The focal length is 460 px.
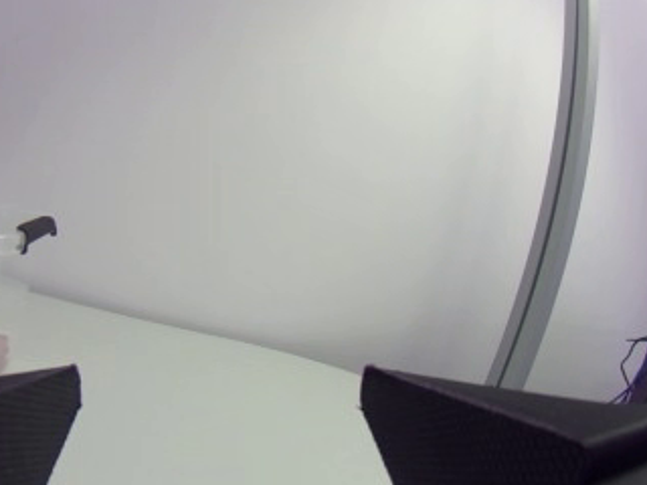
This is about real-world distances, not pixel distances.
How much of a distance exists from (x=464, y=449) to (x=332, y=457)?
463mm

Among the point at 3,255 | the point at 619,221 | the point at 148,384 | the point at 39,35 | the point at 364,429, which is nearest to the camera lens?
the point at 3,255

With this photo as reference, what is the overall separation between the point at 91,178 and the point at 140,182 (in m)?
0.086

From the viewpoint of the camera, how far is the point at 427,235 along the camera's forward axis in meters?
0.891

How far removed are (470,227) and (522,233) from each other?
14.9 cm

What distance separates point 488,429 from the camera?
6.2 cm

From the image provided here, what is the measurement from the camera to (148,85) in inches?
27.96

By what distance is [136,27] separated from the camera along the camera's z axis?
68.6 centimetres

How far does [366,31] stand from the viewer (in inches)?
31.50

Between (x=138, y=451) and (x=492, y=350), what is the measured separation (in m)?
0.820

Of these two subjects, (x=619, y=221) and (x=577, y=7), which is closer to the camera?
(x=577, y=7)

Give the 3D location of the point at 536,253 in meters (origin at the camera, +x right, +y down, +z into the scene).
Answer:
(0.357, 0.015, 0.707)

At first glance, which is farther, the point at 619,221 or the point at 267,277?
the point at 619,221

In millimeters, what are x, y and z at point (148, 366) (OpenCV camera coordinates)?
(-229, 167, 564)

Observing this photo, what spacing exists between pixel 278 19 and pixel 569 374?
106.9 centimetres

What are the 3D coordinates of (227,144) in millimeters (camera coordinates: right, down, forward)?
(-160, -169, 763)

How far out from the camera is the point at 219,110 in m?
0.750

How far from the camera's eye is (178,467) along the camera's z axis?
37.2 cm

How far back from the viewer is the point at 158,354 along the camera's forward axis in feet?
2.024

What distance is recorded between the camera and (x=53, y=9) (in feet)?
2.087

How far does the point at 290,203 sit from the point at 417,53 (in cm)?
38.9

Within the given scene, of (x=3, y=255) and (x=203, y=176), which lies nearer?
(x=3, y=255)

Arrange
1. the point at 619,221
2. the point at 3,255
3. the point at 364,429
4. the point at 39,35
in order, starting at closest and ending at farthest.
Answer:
1. the point at 3,255
2. the point at 364,429
3. the point at 39,35
4. the point at 619,221
